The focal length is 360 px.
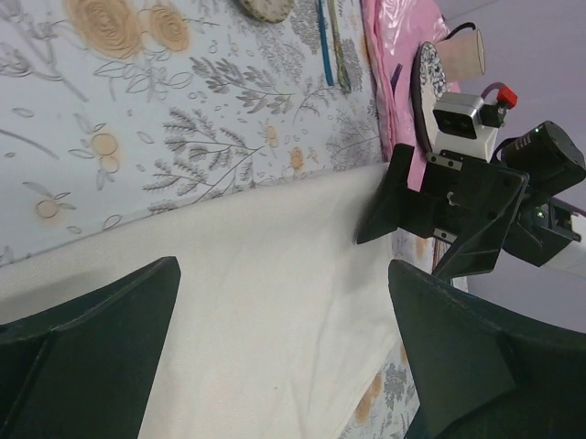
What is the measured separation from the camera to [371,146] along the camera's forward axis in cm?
44.9

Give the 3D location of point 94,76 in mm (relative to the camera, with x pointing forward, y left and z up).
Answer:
(177, 95, 73)

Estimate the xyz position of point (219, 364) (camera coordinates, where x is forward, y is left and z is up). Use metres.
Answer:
(0.231, 0.043, -0.092)

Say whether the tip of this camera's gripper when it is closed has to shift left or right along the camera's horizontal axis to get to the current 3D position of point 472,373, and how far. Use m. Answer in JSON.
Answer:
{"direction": "right", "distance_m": 0.045}

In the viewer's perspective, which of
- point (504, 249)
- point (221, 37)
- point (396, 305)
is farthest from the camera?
point (504, 249)

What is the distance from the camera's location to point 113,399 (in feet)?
0.311

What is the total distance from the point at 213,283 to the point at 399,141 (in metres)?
0.387

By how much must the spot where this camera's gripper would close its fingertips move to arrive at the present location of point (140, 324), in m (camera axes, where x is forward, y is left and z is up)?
(-0.038, 0.044, -0.014)

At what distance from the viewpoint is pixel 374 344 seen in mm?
424

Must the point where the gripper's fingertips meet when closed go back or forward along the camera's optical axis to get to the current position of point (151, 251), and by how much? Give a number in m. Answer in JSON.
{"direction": "forward", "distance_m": 0.047}

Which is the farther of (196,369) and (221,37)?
(221,37)

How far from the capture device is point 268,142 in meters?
0.286

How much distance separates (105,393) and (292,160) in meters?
0.246

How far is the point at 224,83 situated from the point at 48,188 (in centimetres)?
13.9

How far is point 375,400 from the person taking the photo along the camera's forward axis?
41.9 centimetres

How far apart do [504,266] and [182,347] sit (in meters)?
0.909

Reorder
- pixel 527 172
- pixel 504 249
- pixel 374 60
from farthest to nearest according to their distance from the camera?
1. pixel 374 60
2. pixel 504 249
3. pixel 527 172

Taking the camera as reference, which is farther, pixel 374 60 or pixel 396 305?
pixel 374 60

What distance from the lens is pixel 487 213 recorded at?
0.323 metres

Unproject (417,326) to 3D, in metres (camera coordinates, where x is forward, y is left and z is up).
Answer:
(0.117, -0.043, -0.034)

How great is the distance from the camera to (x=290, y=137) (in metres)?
0.310

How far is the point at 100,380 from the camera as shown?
0.289 feet

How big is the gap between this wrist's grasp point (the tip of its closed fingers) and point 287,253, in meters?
0.147

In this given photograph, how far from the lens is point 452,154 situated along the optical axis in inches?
14.76

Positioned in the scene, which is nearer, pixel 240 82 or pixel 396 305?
pixel 396 305

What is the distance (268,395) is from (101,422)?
0.652 feet

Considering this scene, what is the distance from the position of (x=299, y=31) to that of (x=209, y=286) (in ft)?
0.822
